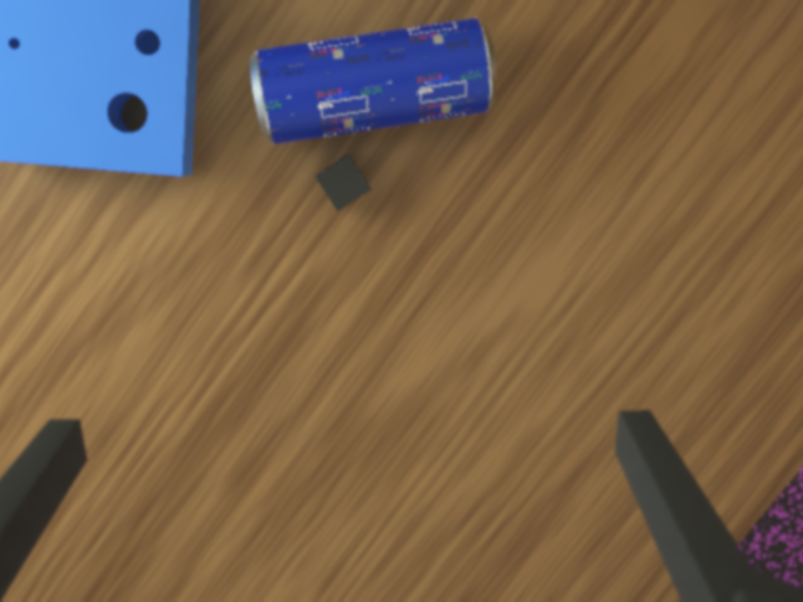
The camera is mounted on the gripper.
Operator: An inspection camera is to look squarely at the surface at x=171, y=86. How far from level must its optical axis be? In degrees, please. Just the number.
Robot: 90
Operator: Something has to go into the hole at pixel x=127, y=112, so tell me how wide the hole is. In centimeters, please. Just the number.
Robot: 2.2
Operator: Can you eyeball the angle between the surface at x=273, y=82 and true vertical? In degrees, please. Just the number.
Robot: 78
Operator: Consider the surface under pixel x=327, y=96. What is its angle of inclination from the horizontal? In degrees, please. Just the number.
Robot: 12
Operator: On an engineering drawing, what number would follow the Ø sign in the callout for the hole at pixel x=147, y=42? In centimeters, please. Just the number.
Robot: 1.4
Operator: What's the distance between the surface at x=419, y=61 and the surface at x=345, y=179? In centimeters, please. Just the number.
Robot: 8.2
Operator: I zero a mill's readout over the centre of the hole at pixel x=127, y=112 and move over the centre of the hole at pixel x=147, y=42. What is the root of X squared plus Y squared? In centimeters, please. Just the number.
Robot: 4.0
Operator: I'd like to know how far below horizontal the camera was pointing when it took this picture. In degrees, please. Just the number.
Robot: 78
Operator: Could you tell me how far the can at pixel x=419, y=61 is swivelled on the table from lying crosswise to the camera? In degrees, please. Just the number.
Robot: 8
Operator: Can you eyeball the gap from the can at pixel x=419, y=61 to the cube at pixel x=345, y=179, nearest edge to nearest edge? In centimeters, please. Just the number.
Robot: 1.2
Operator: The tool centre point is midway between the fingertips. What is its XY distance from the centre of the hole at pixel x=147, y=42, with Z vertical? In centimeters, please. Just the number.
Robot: 14.9
